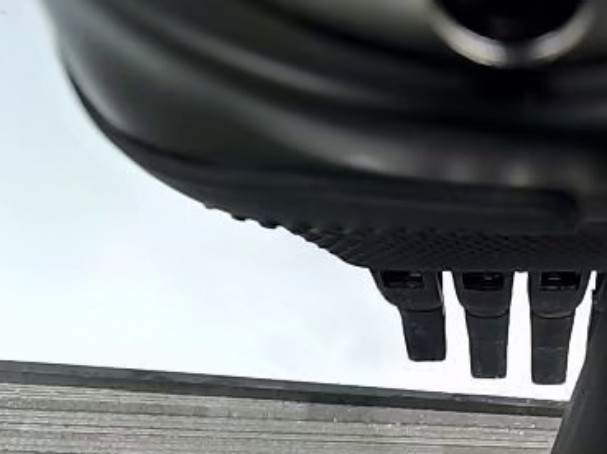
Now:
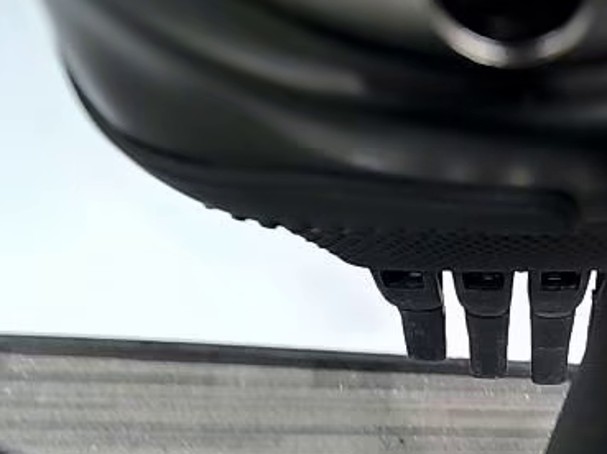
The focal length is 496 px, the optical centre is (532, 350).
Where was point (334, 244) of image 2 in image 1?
on the gripper
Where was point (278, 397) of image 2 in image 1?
[272, 430]
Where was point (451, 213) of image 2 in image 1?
on the gripper
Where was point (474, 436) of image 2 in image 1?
out of view
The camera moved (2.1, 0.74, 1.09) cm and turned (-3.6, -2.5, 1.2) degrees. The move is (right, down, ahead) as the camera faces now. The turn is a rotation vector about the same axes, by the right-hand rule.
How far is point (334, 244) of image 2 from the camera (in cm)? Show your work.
Same point in image 1: it moves with the camera, so can't triangulate
Depth ≈ 8.4 cm
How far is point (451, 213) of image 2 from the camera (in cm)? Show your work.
Same point in image 1: it moves with the camera, so can't triangulate
Depth ≈ 6.2 cm
